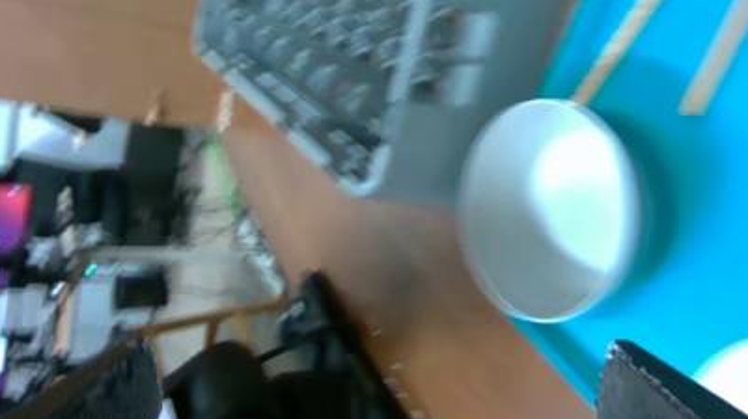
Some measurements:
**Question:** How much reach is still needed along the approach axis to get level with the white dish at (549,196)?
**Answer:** approx. 0.260 metres

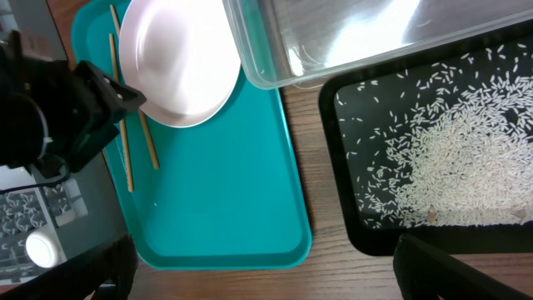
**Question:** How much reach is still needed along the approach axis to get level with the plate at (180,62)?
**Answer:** approx. 0.299 metres

